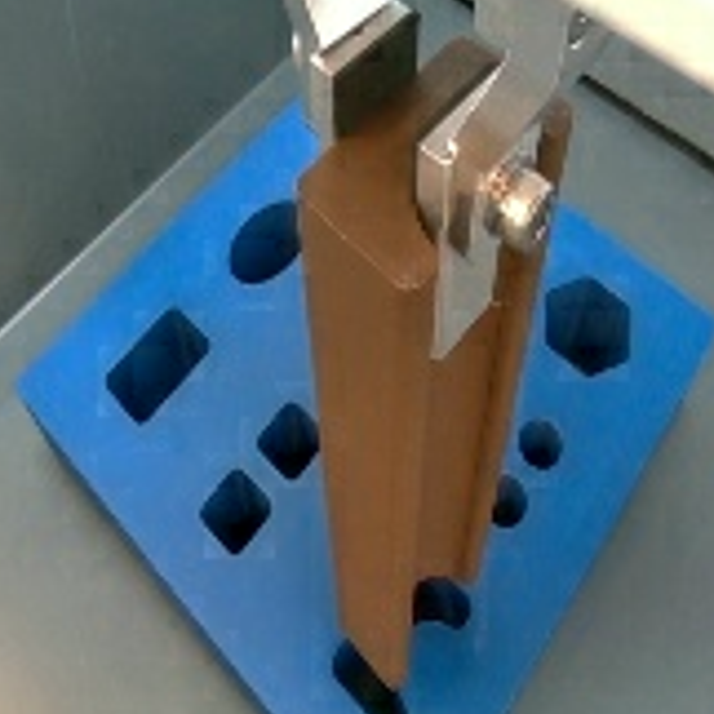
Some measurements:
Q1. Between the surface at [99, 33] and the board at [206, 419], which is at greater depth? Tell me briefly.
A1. The surface at [99, 33] is further away.

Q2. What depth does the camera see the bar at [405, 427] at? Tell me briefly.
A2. Its depth is about 14.7 centimetres.

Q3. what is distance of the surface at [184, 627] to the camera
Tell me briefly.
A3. Somewhere near 31.0 centimetres.

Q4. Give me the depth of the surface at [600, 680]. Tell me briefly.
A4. 29.4 centimetres from the camera.

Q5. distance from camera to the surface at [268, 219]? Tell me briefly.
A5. 35.9 centimetres from the camera.

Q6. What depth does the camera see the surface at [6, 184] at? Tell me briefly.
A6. Depth: 36.9 centimetres.

